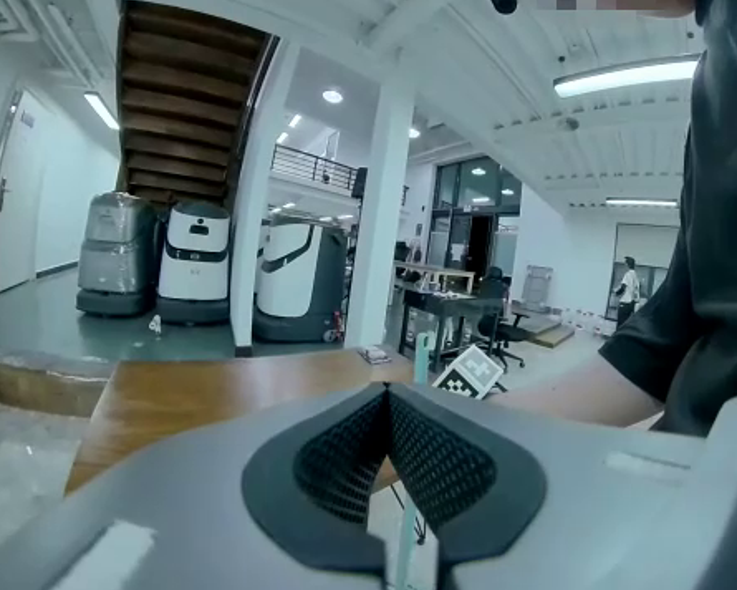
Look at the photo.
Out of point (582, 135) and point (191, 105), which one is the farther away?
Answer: point (582, 135)
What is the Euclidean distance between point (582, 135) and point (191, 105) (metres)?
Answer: 3.97
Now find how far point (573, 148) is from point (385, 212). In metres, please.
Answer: 2.65
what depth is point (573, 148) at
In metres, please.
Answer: 2.13
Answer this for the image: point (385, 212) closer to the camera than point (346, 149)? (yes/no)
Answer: yes
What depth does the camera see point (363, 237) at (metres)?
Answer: 1.81
